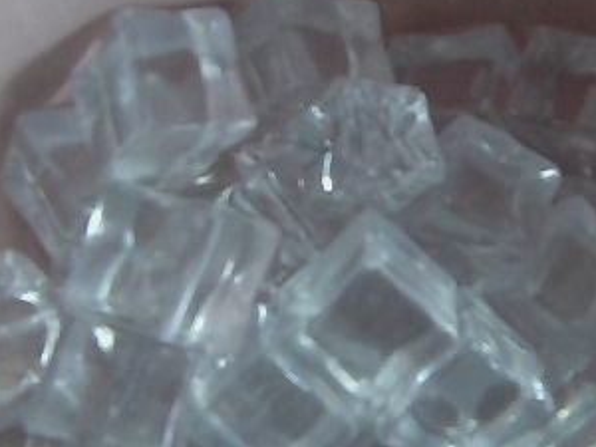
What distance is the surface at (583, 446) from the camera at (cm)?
15.5
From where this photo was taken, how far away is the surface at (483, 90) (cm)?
15.9
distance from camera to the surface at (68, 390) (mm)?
158
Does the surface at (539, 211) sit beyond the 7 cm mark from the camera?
Yes
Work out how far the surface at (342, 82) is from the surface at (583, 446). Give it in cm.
7.4
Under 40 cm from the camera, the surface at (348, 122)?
Yes
